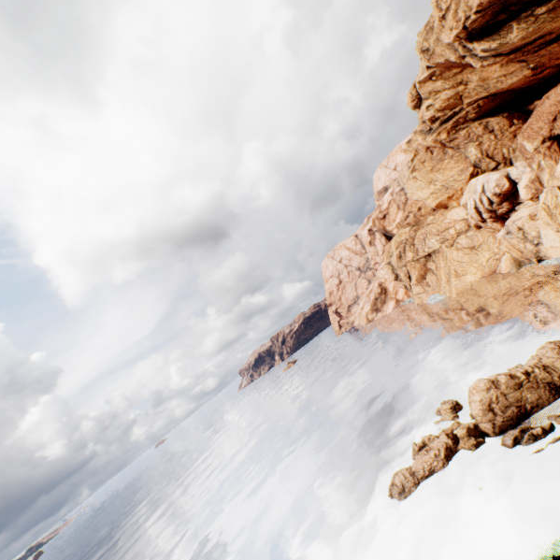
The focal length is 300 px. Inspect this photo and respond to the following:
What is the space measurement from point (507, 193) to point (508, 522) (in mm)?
46097

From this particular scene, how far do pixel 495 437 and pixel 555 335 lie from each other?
11.2 metres

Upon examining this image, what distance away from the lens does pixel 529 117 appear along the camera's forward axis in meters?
42.3

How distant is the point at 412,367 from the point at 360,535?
21.9 metres

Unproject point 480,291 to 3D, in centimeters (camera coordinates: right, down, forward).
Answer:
(3058, 175, 4533)

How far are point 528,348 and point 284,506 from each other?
26675mm

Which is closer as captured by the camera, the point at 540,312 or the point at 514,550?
the point at 514,550

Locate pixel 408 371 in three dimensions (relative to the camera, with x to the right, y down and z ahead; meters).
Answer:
(16.14, 11.53, 37.32)

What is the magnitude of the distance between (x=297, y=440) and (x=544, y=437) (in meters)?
32.4

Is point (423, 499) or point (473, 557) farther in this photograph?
point (423, 499)

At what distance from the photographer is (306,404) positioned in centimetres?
5694

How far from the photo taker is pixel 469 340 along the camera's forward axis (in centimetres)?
3321

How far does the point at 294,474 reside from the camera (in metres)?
34.2

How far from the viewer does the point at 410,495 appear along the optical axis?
19.6 m

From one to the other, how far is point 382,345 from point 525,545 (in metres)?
44.2

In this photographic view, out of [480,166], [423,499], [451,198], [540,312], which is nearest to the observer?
[423,499]

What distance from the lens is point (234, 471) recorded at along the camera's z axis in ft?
167

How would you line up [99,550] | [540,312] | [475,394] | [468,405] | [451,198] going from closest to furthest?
[475,394] → [468,405] → [540,312] → [451,198] → [99,550]

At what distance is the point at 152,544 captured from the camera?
1844 inches

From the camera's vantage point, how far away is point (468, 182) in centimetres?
5324

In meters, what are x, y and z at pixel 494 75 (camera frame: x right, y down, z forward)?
(27.03, -25.76, 37.66)

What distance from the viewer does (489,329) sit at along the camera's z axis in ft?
106
